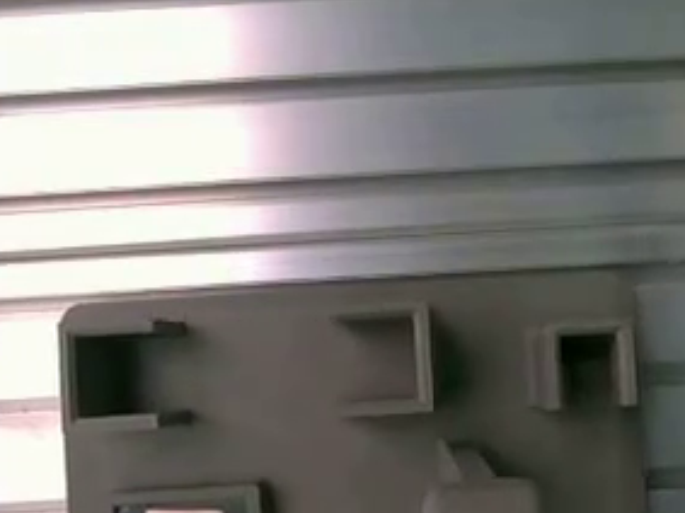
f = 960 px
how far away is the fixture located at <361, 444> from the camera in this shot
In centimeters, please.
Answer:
36.1
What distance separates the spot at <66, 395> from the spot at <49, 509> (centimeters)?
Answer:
6.9
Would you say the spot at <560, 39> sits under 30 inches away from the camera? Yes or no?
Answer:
yes
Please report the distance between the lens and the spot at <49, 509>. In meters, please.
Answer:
0.375
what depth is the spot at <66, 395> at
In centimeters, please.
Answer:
33.2
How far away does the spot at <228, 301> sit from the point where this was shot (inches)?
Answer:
14.6
